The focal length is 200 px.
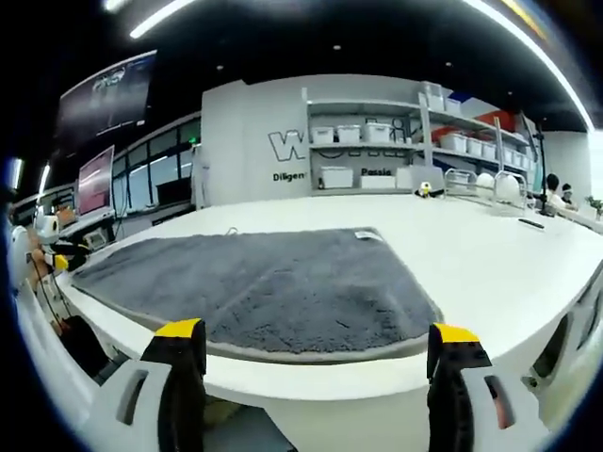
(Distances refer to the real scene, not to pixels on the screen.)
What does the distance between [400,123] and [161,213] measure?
11.788ft

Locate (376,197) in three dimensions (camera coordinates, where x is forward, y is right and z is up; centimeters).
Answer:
(107.3, 36.4, 20.9)

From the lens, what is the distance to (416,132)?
2.50 meters

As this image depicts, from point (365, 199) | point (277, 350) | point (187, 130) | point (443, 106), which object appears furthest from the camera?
point (187, 130)

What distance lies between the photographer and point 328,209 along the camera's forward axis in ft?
2.51

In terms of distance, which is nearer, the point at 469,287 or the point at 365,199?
the point at 469,287

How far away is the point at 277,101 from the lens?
2.52m

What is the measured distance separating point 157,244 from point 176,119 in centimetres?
423.6

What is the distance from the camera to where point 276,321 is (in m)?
0.17

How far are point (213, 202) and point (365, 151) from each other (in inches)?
94.32

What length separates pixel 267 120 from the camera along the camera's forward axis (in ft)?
8.49

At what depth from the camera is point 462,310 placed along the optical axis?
0.15 meters

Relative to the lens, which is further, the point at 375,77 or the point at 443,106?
the point at 375,77

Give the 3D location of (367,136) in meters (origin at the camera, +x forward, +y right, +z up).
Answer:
(2.101, 0.665, 1.168)

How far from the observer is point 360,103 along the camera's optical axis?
6.548 feet

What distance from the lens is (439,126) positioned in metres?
2.42

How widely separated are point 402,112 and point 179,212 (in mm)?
3426

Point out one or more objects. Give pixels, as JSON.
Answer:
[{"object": "white table", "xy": [490, 254]}]
